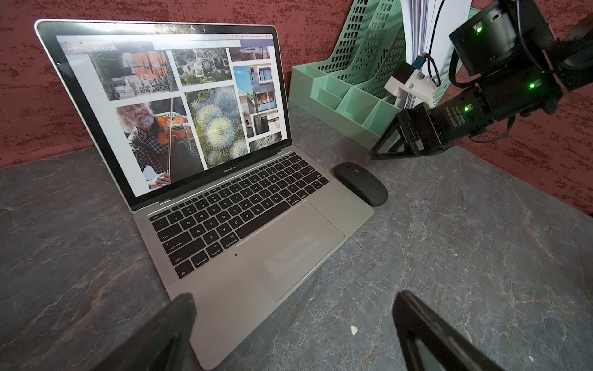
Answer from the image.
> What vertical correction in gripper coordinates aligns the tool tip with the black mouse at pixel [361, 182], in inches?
3.6 inches down
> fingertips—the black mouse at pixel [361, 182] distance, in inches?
13.3 inches
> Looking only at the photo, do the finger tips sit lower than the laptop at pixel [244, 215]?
yes
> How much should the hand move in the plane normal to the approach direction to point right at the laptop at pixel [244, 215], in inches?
3.0 inches left, then 3.7 inches down
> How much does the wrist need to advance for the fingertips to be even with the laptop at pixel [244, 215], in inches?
7.8 inches
